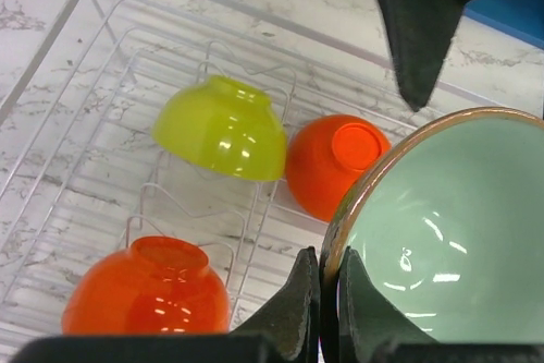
**Question:** What's the distance to the lime-green bowl at (220, 124) from the camera position in meters?
**Answer:** 0.311 meters

**Question:** open gripper how much for the lime-green bowl at (220, 124) in meters?
**Answer:** 0.095 meters

**Question:** Which has more distance from the camera: the orange bowl at (334, 149) or the pale mint glossy bowl at (472, 225)?
**Answer:** the orange bowl

**Question:** Determine the distance from the lime-green bowl at (220, 124) to the pale mint glossy bowl at (472, 225). In meters, please.
**Answer:** 0.206 meters

